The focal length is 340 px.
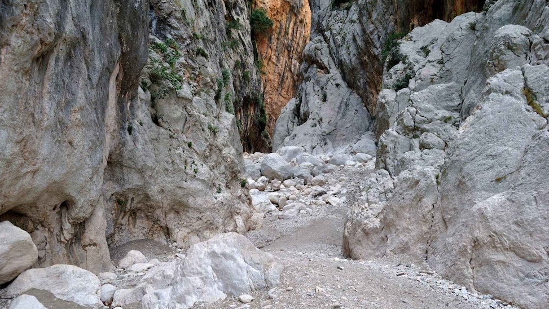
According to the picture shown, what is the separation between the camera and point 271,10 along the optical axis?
42542 millimetres

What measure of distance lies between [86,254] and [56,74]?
3554mm

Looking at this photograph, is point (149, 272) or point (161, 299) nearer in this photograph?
point (161, 299)

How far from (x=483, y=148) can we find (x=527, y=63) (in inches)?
88.8

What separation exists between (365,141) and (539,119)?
848 inches

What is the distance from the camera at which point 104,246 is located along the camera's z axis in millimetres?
7359

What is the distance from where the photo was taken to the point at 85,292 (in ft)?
18.1

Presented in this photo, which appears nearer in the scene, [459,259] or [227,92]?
[459,259]

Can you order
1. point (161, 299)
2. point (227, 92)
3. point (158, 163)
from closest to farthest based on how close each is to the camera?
point (161, 299) → point (158, 163) → point (227, 92)

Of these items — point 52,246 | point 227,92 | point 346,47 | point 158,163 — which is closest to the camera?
point 52,246

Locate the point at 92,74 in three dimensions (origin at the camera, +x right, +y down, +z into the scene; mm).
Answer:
(-3605, -1579, 6770)

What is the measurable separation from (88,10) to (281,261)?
5981 millimetres

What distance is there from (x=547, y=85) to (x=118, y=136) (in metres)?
9.18

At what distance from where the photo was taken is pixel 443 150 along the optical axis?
27.5 feet

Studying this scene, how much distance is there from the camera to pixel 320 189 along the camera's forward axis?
19008mm

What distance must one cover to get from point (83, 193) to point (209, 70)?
26.8ft

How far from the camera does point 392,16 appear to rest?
26814 mm

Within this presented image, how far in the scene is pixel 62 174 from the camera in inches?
240

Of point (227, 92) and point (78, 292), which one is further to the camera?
point (227, 92)

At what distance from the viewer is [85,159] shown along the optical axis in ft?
21.8

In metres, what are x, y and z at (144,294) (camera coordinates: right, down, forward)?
(-2.09, 2.24, 5.50)

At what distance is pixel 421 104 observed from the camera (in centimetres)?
996

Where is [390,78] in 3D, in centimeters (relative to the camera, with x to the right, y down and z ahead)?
(658, -432, 1964)
